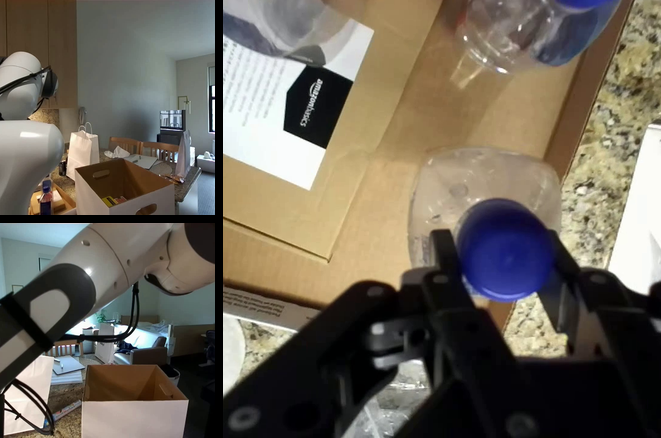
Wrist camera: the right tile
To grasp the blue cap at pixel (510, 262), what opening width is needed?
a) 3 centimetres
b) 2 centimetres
a) 3 centimetres
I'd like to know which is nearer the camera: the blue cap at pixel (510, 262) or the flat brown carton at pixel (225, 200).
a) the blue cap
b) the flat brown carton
a) the blue cap
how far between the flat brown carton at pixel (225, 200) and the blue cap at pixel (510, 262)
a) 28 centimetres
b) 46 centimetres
a) 28 centimetres
